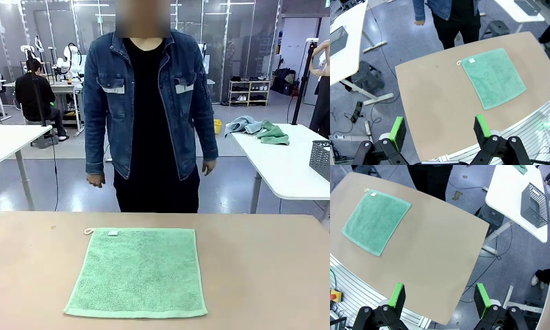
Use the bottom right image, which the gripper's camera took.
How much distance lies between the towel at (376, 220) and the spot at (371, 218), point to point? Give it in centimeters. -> Looks like 3.9 centimeters.
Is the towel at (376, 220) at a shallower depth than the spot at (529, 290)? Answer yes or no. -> Yes
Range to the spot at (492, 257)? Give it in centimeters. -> I'd estimate 157.8 centimeters.
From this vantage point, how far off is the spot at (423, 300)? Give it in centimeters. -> 54.8 centimeters or so.
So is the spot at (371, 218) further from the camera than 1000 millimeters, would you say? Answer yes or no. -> No
